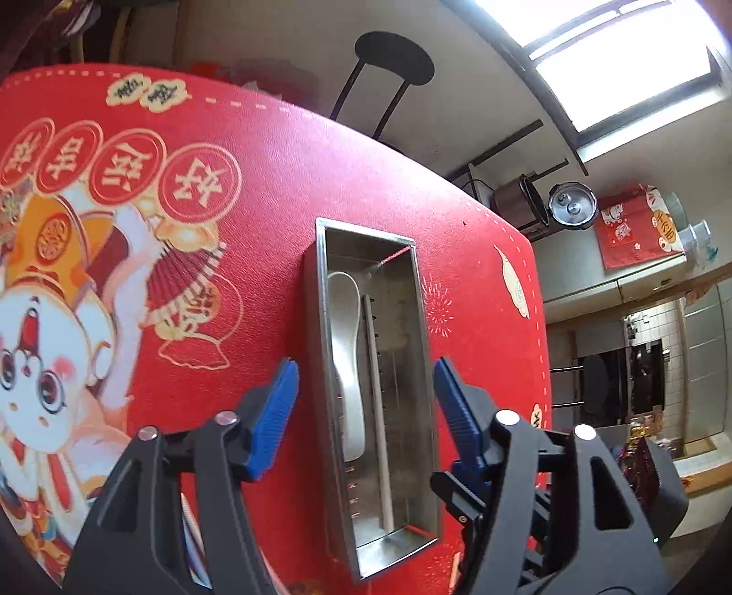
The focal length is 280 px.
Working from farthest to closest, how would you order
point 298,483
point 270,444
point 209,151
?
point 209,151 > point 298,483 > point 270,444

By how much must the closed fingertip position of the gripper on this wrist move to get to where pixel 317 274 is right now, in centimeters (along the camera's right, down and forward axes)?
(-3.2, -4.8, 5.5)

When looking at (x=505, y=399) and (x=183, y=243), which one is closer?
(x=183, y=243)

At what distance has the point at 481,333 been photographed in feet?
1.135

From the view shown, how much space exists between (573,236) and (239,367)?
1.896 m

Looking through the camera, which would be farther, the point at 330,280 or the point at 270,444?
the point at 330,280

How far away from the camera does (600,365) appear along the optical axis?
85.3cm

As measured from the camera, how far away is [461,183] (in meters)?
1.270

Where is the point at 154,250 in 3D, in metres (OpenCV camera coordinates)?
(-0.150, -0.031, 0.158)

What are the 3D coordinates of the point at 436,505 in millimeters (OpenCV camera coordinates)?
(62, 184, 189)

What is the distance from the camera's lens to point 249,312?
0.627ft

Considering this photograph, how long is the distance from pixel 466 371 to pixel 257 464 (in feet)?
0.953

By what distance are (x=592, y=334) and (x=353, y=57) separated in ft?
11.562

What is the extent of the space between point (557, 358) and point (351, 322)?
3003 mm

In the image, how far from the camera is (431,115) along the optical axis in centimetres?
97.5

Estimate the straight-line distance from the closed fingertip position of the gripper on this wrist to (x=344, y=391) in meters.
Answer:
0.076

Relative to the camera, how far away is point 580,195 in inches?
41.59

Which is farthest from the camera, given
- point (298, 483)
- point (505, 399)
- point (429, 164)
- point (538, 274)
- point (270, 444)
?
point (538, 274)

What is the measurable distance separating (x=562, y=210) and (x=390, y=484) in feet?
4.764

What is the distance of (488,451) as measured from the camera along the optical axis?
2.59 inches

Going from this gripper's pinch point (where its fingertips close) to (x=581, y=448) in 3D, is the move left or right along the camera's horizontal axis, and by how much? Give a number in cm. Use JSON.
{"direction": "right", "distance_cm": 6.0}

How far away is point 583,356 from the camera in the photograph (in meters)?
2.570

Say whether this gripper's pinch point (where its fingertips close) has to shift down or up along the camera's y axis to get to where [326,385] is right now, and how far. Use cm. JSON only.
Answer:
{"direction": "down", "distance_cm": 2.2}

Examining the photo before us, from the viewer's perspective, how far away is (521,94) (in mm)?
791

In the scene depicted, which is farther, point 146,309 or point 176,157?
point 176,157

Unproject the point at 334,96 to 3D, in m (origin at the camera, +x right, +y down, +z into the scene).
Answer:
(-0.120, -0.747, 0.874)

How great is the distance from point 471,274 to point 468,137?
1033 mm
